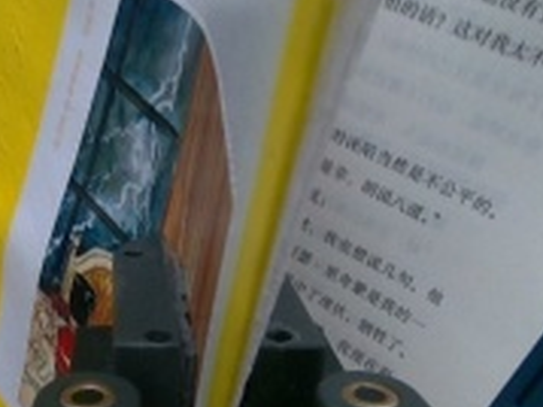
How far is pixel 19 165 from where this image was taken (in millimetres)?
157

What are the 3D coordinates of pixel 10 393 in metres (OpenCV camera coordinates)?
(-0.070, 0.052, 0.168)

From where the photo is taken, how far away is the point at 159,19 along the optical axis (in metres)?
0.103

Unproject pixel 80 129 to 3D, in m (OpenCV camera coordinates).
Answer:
(-0.040, -0.016, 0.135)

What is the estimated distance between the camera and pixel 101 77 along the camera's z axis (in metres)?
0.125

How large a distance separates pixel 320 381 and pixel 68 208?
0.282 ft

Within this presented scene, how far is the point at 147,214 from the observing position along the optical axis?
0.117 meters

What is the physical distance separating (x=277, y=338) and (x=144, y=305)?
0.057 feet

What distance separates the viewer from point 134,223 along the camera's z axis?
123 mm

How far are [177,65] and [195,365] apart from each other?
4.4 cm

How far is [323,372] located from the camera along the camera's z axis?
0.262 feet

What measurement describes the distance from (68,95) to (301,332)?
3.25 inches

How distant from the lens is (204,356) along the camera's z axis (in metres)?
0.079

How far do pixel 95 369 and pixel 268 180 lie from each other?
3.4 centimetres

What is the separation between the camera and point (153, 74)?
0.108 meters

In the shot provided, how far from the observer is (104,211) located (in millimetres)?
132

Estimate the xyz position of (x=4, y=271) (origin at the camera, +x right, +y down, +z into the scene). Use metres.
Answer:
(-0.070, 0.018, 0.164)
